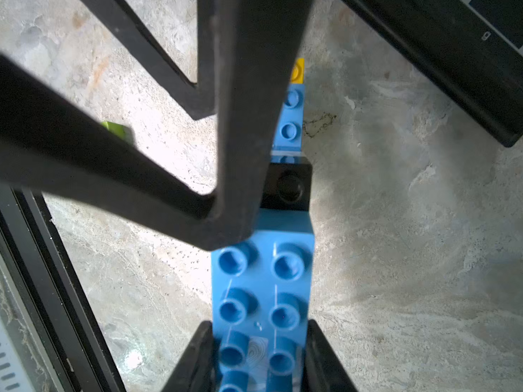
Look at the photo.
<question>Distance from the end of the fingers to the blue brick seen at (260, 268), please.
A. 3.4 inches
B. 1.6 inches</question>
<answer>B. 1.6 inches</answer>
